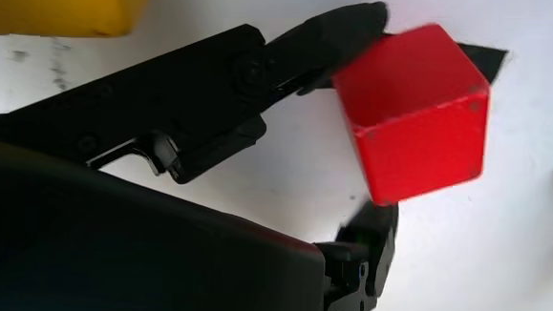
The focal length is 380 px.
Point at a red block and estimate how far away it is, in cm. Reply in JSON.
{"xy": [413, 93], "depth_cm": 12.8}
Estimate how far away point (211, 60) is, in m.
0.085
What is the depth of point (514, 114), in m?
0.196
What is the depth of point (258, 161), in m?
0.201
